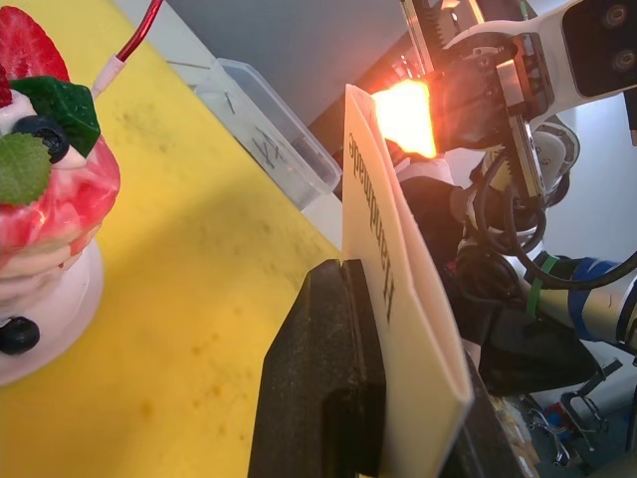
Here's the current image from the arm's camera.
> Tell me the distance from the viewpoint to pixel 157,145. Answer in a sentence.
Pixel 157,145 lies at roughly 31.9 cm from the camera.
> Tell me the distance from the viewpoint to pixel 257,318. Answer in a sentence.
Pixel 257,318 lies at roughly 27.6 cm from the camera.
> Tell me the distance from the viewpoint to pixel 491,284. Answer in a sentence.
Pixel 491,284 lies at roughly 32.5 cm from the camera.
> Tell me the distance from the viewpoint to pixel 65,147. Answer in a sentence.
Pixel 65,147 lies at roughly 12.0 cm from the camera.
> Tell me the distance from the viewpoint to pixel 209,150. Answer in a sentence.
Pixel 209,150 lies at roughly 38.3 cm from the camera.
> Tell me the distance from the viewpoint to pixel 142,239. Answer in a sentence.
Pixel 142,239 lies at roughly 23.9 cm from the camera.
